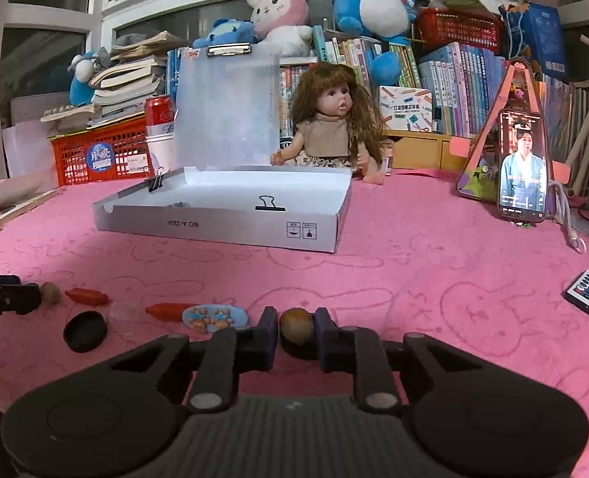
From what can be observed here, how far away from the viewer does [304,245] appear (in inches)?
10.42

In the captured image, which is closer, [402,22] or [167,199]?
[167,199]

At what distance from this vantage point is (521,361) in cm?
13.1

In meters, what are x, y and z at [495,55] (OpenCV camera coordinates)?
(0.492, -0.452, 0.508)

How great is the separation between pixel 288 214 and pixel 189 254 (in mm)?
98

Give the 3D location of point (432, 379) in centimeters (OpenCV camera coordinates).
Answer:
(3.3, 3.3, 6.1)

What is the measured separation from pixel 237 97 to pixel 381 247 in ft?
1.556

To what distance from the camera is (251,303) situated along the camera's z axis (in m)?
0.200

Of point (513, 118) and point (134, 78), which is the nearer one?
point (513, 118)

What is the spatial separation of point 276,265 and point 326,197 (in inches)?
7.68

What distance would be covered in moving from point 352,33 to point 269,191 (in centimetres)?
45.1

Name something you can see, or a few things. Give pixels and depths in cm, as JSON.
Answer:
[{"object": "stand", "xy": [488, 161], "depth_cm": 40.2}, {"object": "brown walnut-like ball", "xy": [296, 327], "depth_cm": 13.1}, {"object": "blue oval tag", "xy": [213, 317], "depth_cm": 16.8}]

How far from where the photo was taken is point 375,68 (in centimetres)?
54.7

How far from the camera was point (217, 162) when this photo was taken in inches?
23.06

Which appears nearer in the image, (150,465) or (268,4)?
(150,465)

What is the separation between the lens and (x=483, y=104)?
0.556 meters

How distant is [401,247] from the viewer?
27.8 cm

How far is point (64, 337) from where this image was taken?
0.480 feet
